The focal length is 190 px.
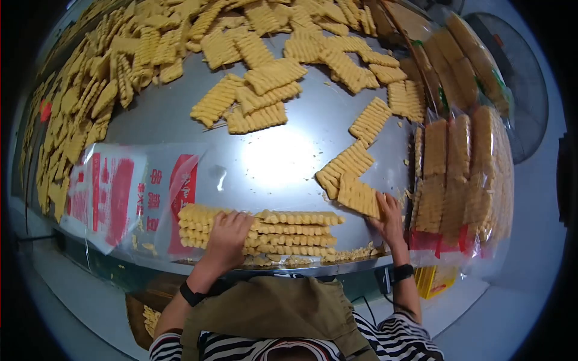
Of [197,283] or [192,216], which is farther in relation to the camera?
[192,216]

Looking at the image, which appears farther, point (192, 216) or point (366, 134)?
point (366, 134)

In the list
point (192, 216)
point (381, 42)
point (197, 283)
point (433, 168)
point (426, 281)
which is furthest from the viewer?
point (426, 281)

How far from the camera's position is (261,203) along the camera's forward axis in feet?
1.399

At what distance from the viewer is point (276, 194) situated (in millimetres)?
433

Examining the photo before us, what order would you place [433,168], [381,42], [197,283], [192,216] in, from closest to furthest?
[197,283], [192,216], [433,168], [381,42]

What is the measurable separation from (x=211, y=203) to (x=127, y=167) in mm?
291

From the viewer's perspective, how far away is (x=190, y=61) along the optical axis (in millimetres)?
428

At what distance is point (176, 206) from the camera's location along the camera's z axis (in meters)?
0.386

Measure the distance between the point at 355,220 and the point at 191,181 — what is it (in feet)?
1.411

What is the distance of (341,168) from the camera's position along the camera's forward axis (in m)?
0.444

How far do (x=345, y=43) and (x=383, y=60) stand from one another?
0.146 meters

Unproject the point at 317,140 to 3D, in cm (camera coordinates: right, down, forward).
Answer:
(6.9, -10.3, 46.3)

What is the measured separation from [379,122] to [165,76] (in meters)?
0.659

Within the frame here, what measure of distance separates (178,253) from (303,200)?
1.106ft

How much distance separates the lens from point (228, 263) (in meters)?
0.291

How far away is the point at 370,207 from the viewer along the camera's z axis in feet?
1.415

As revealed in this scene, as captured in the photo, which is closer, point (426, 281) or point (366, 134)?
point (366, 134)

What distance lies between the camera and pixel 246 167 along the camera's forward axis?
42.3 cm

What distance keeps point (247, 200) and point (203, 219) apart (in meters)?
0.123

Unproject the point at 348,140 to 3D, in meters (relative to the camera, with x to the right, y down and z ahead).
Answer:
(0.158, -0.108, 0.477)

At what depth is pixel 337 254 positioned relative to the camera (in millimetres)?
437

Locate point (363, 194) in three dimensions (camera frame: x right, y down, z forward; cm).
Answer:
(18.2, 3.4, 43.2)
